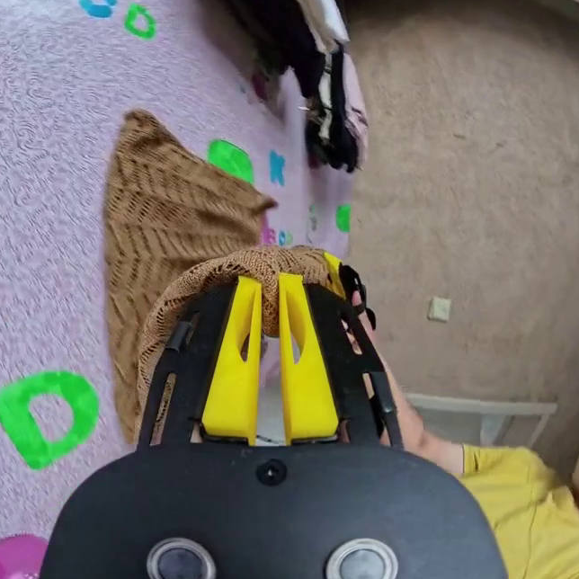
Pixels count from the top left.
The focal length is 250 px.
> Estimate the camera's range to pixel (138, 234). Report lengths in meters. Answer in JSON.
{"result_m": 0.217}
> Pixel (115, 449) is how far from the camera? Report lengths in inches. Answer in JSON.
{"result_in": 8.3}
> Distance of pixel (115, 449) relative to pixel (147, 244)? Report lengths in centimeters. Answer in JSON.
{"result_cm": 23.6}
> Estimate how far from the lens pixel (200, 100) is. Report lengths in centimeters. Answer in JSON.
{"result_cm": 27.2}
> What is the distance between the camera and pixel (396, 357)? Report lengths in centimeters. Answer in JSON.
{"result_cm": 136.0}
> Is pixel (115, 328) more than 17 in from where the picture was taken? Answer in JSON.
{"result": false}
